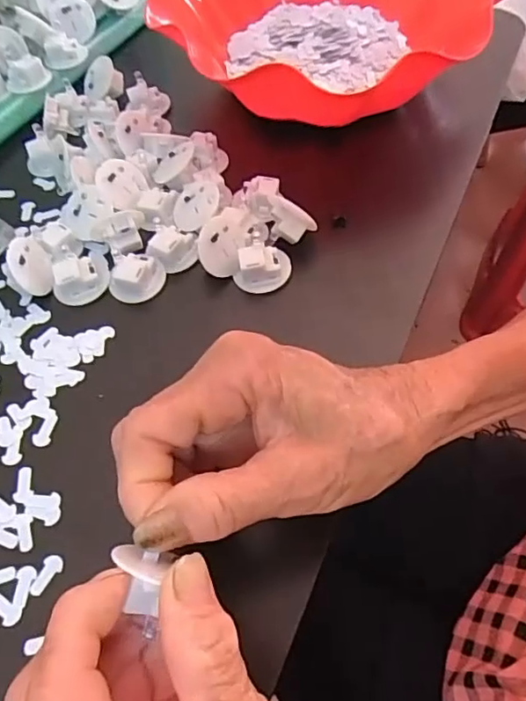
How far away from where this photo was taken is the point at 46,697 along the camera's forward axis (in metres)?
0.146

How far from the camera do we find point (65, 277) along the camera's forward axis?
30.9 cm

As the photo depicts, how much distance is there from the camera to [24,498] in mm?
256

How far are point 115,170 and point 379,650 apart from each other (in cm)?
43.0

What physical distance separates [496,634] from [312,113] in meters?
0.328

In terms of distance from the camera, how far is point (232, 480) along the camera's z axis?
18.7 cm

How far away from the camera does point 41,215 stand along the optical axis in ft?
1.179

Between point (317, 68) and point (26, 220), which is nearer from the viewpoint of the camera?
point (26, 220)

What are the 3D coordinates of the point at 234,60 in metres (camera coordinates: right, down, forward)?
(-0.022, -0.220, 0.424)

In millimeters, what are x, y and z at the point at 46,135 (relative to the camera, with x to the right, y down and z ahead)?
(-147, -145, 380)

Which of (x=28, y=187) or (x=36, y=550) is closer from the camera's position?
(x=36, y=550)

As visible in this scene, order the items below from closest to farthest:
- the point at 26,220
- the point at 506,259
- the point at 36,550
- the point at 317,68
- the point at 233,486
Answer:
the point at 233,486 < the point at 36,550 < the point at 26,220 < the point at 317,68 < the point at 506,259

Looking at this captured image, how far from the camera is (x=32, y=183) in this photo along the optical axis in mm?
379

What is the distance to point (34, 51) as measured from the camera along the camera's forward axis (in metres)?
0.424

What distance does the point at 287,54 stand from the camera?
42.3cm

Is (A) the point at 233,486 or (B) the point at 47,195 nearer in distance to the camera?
(A) the point at 233,486

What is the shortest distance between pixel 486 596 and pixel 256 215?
0.881 ft

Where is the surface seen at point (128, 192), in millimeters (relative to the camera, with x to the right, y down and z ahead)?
(-82, -97, 345)

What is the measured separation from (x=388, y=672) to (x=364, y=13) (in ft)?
1.738

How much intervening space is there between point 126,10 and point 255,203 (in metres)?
0.241

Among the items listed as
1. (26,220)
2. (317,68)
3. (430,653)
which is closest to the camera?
(26,220)

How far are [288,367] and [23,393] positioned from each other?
159 millimetres

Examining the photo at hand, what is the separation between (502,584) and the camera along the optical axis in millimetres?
336
